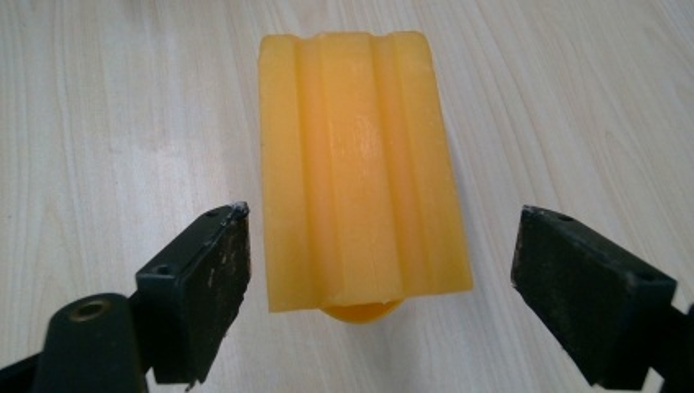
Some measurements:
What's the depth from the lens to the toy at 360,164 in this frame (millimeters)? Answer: 130 millimeters
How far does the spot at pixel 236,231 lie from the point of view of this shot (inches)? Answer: 3.4 inches
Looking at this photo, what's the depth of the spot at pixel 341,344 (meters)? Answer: 0.197 meters
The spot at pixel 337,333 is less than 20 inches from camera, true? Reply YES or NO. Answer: YES
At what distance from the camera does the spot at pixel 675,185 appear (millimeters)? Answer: 238 millimeters
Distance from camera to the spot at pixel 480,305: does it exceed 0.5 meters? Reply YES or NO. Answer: NO
